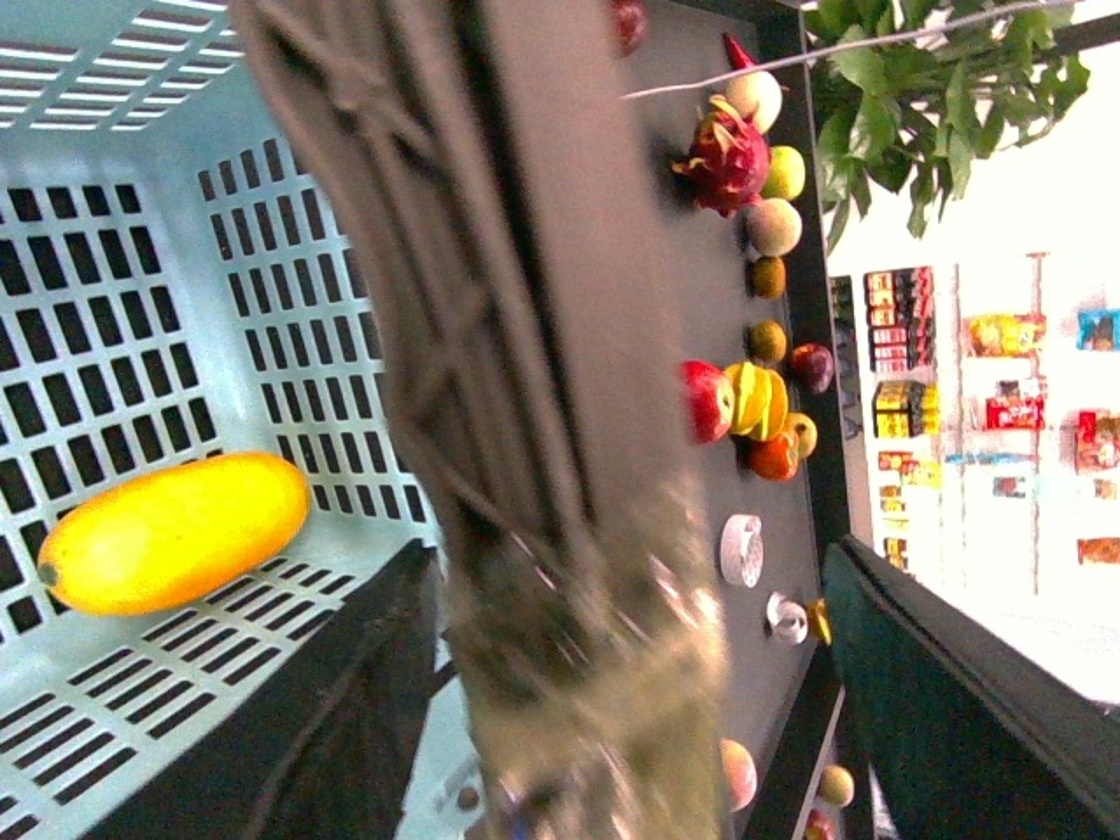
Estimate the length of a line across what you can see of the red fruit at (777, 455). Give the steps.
True span ≈ 7.2 cm
Opposite edges: (748, 455), (797, 455)
Apparent span = 797 - 748 = 49 px
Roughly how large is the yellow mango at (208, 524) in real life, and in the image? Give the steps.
True span ≈ 11.1 cm
Opposite edges: (43, 579), (309, 491)
Apparent span = √((309 - 43)² + (579 - 491)²) = 280 px
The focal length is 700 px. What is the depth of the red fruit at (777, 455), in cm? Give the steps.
Distance from the camera = focal length × true span / apparent span = 700 × 7.2 / 49 = 102.9 cm
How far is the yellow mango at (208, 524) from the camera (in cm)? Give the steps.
Distance from the camera = focal length × true span / apparent span = 700 × 11.1 / 280 = 27.8 cm
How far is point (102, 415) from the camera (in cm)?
30.2
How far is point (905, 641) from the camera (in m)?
0.08
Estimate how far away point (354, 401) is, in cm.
32.6
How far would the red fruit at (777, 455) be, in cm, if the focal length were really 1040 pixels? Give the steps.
Distance from the camera = focal length × true span / apparent span = 1040 × 7.2 / 49 = 152.8 cm
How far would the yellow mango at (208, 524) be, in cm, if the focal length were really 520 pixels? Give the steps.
Distance from the camera = focal length × true span / apparent span = 520 × 11.1 / 280 = 20.6 cm
